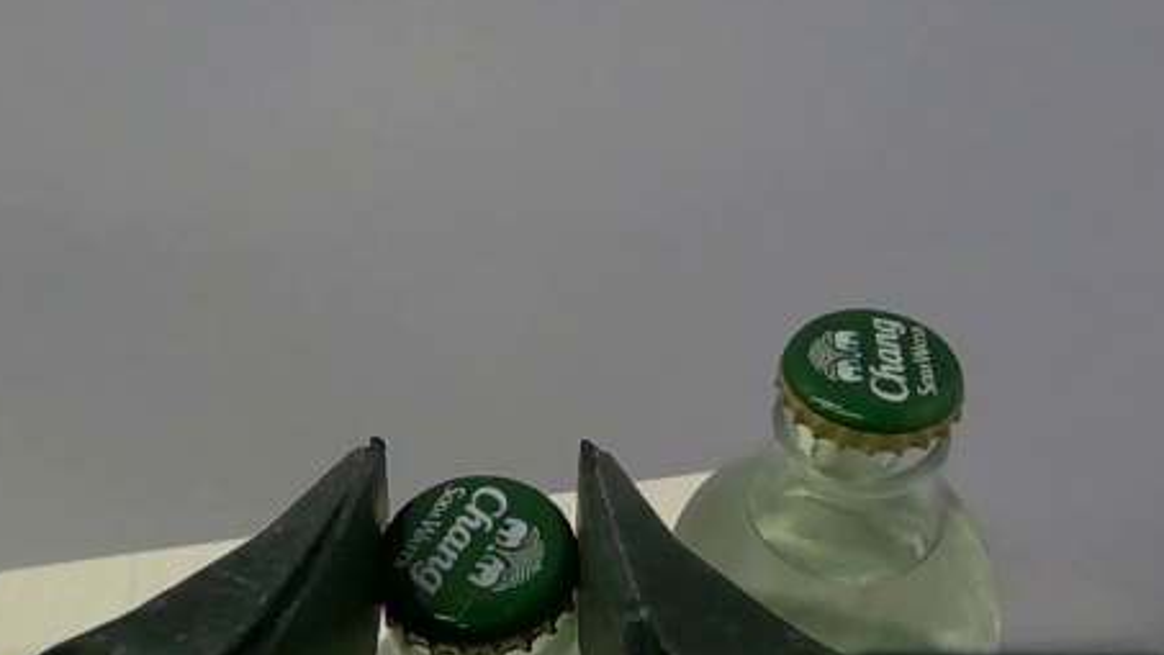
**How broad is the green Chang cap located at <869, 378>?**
2.7 cm

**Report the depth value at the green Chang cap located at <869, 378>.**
15.2 cm

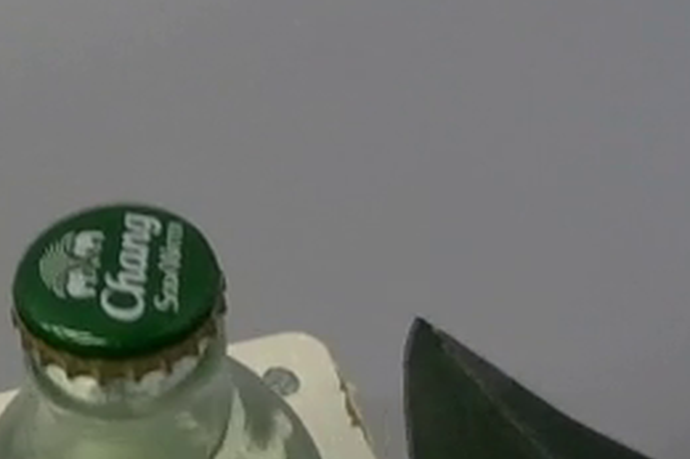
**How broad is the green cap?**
2.6 cm

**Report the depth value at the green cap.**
13.0 cm

